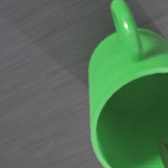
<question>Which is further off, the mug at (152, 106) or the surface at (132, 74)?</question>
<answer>The mug at (152, 106) sits farther back.</answer>
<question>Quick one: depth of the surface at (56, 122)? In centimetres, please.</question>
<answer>Around 29.6cm.</answer>
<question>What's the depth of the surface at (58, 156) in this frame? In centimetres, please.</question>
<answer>Approximately 31.3cm.</answer>
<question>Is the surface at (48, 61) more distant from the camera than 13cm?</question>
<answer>Yes.</answer>
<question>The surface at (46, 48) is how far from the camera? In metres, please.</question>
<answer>About 0.263m.</answer>
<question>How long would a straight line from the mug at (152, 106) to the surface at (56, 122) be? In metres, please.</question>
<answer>Roughly 0.100m.</answer>
